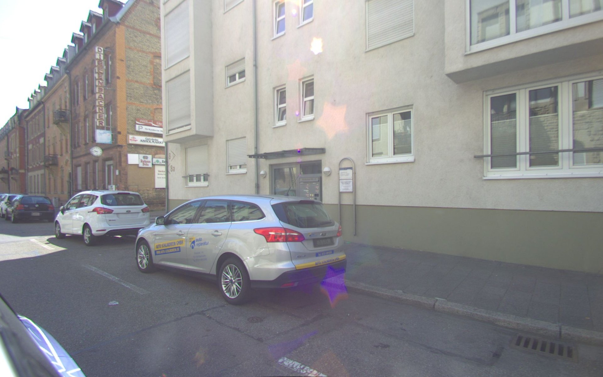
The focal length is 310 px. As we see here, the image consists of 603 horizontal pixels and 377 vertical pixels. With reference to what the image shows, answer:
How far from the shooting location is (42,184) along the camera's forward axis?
123ft

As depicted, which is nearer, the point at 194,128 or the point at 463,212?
the point at 463,212

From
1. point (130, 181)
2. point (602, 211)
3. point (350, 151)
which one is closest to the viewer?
point (602, 211)

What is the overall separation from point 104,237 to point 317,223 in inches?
319

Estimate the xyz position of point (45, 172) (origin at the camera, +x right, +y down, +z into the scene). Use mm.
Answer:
(-28555, -1699, 35592)

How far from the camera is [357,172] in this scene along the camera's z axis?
315 inches

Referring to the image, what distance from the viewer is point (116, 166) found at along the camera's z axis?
20080 millimetres

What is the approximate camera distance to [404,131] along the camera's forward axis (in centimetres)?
736

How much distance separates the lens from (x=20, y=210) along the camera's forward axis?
51.6ft

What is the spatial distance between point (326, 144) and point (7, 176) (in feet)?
229

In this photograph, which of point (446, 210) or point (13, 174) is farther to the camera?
point (13, 174)

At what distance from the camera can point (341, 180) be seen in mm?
8296

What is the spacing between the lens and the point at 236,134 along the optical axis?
37.5 ft

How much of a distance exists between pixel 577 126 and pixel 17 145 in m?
65.4

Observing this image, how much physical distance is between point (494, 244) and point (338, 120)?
15.0ft

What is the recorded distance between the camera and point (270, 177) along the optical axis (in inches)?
405

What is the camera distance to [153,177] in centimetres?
2132

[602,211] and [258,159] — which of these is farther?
[258,159]

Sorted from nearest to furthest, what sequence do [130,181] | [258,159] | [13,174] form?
[258,159]
[130,181]
[13,174]

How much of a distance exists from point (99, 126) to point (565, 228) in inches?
880

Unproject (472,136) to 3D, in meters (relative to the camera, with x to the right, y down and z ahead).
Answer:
(3.51, -1.00, 6.25)

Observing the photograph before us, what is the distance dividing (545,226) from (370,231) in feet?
11.2

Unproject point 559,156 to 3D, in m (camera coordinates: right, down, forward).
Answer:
(4.59, -0.52, 5.48)
